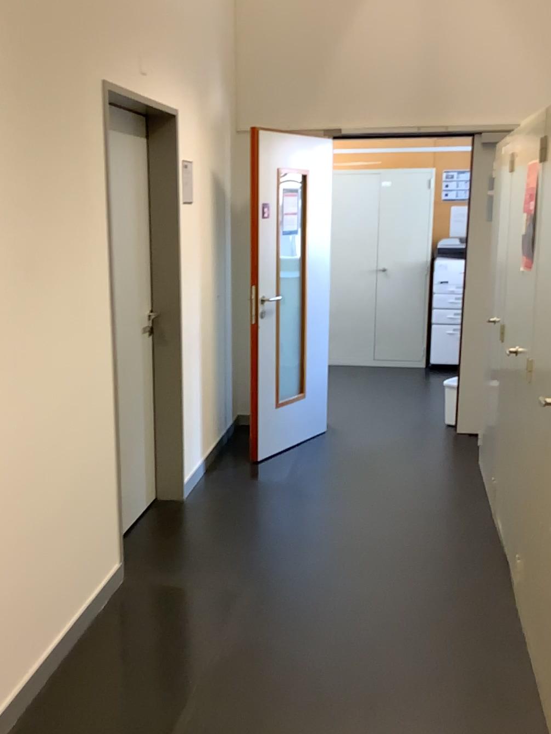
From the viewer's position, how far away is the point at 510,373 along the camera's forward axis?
3.86m

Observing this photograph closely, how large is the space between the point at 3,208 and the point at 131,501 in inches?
87.0

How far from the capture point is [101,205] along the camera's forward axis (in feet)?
11.2

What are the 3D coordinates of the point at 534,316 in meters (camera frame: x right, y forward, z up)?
(0.81, 2.76, 0.16)

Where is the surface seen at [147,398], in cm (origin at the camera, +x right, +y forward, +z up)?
(-67, 453, -16)

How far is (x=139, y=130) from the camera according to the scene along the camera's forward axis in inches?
169

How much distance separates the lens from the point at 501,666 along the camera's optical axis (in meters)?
3.01

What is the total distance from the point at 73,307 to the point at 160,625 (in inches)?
48.6

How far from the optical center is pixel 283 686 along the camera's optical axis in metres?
2.86

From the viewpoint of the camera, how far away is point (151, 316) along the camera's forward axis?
4.52 m

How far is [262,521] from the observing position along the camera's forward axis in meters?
4.37

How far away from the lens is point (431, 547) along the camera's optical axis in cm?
404

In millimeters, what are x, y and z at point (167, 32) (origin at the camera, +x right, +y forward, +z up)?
(-515, 4209, 1604)

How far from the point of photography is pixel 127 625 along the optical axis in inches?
129

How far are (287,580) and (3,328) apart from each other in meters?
1.75

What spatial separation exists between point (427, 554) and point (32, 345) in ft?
6.86
